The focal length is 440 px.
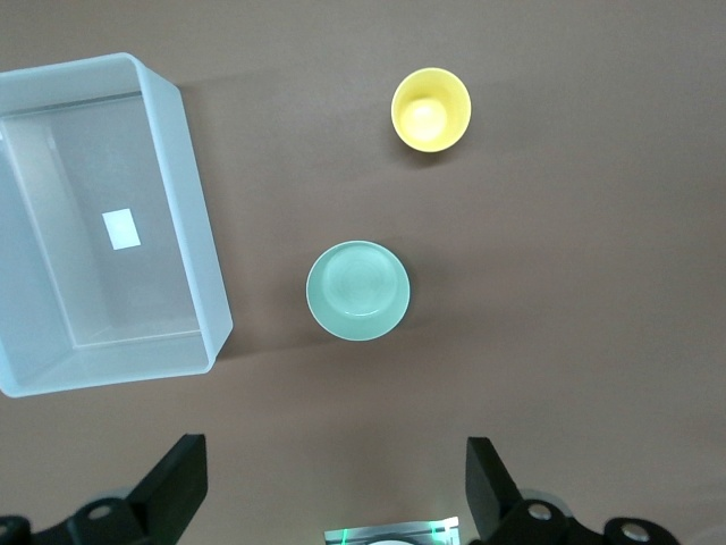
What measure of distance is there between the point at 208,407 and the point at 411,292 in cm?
32.1

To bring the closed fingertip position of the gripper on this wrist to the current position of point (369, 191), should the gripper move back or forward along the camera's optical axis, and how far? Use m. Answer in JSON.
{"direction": "forward", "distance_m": 0.356}

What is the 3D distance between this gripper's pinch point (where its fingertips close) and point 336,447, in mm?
485

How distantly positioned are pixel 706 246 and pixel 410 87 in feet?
1.326

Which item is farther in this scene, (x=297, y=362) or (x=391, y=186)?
(x=297, y=362)

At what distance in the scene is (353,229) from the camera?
533mm

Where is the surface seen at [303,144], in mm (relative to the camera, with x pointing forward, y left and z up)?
(506, 73, 153)

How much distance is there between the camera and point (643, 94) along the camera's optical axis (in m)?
0.482

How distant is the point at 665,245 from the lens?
0.527 metres

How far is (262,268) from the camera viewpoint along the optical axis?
548 mm

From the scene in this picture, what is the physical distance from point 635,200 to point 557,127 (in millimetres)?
130

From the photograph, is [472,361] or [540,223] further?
[472,361]

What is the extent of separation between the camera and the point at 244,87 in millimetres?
490

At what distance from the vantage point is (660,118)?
0.488m

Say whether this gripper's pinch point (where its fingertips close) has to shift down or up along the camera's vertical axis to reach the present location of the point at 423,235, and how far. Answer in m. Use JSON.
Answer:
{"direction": "up", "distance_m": 0.113}

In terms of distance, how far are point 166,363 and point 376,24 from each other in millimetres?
444

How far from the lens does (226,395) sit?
0.597m

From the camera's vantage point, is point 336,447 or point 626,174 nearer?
point 626,174

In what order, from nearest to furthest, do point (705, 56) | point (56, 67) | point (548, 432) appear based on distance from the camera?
point (56, 67)
point (705, 56)
point (548, 432)

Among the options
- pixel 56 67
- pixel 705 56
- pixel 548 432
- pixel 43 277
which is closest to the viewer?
pixel 56 67

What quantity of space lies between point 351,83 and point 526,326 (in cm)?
36.3

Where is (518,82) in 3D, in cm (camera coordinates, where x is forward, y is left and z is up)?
(48.2, -16.8, 21.5)

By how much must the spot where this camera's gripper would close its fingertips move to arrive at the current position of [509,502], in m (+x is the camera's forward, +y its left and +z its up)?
(-0.052, -0.047, 0.004)

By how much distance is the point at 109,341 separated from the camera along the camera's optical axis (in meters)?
0.576

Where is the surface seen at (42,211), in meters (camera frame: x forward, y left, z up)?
(0.531, 0.395, 0.080)

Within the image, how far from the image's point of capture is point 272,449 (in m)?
0.618

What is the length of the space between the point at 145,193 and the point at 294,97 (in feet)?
0.701
